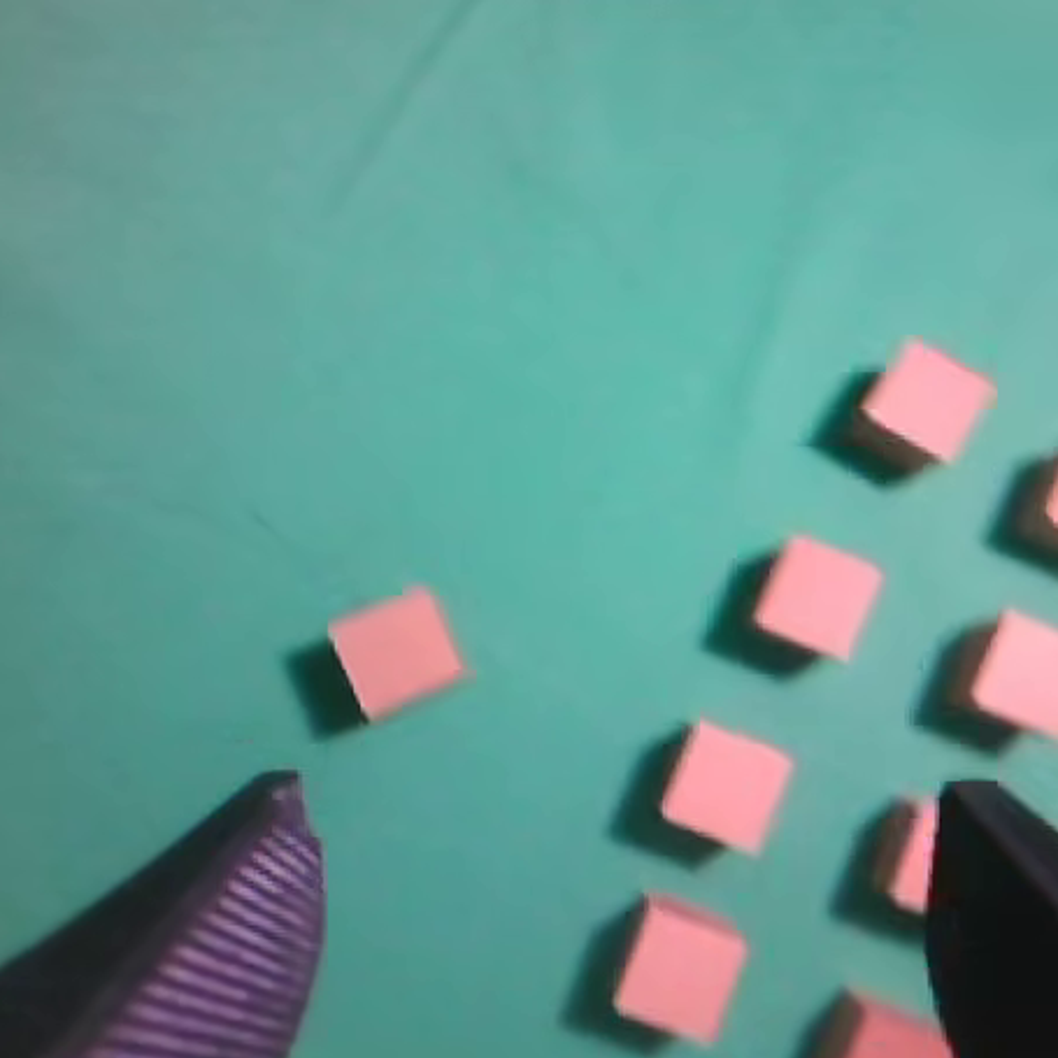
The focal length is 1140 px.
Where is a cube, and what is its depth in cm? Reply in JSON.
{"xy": [684, 963], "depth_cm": 32.5}
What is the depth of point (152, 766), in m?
0.35
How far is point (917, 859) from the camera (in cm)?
33.7
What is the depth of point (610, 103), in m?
0.41
